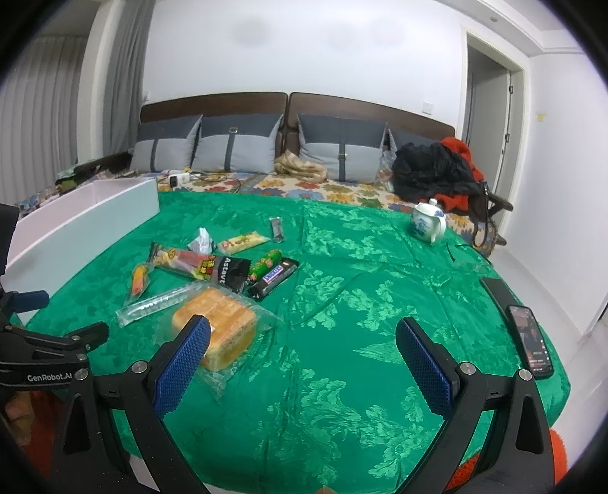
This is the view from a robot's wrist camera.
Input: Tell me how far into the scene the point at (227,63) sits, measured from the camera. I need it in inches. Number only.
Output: 51.4
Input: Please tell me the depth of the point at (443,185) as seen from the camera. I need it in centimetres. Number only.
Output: 112.4
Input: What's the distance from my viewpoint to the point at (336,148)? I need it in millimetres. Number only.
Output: 1354
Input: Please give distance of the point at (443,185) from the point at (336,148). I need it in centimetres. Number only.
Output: 69.2
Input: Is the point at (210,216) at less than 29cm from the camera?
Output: no
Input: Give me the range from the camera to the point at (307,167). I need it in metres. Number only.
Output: 1.306
